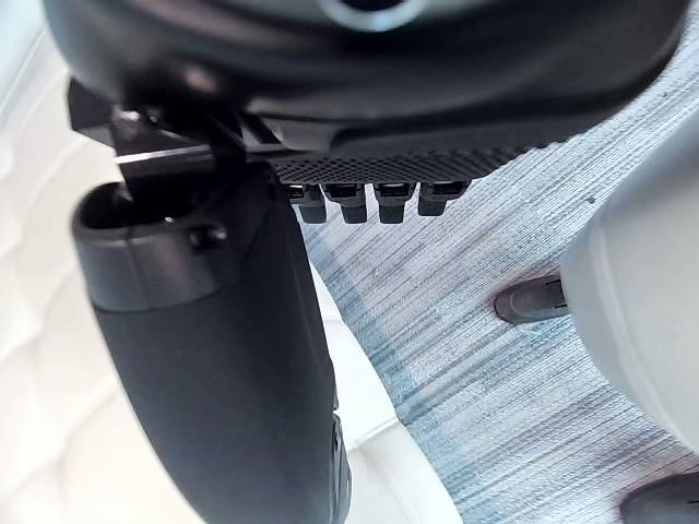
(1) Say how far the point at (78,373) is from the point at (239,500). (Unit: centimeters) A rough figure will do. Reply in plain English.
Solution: About 44cm, straight-line.
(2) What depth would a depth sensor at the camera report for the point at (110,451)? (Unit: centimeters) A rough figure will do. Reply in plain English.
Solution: It's roughly 33cm from the lens.
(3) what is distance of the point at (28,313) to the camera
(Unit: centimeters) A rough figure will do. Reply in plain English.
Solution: About 46cm.
